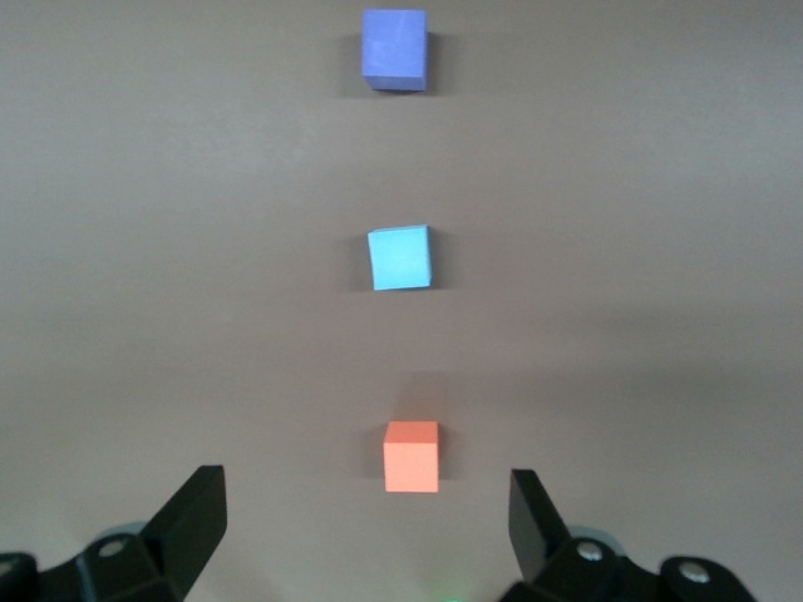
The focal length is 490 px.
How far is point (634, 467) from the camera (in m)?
0.602
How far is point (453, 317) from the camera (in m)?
0.582
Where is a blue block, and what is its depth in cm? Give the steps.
Position in the image: (402, 257)
Edge pixels: (397, 227), (403, 288)
Size in the image = sqrt((403 - 397)^2 + (288 - 227)^2) = 61 px
Actual size: about 6.5 cm
Distance from the camera = focal length * actual size / size in the image = 490 * 6.5 / 61 = 52.2 cm
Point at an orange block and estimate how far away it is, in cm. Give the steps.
Position in the image: (412, 457)
Edge pixels: (410, 420), (410, 492)
Size in the image = 492 - 420 = 72 px
Actual size: about 8.4 cm
Distance from the camera = focal length * actual size / size in the image = 490 * 8.4 / 72 = 57.2 cm
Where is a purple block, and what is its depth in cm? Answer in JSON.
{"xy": [395, 48], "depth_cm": 47.0}
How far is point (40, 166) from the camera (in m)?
0.581
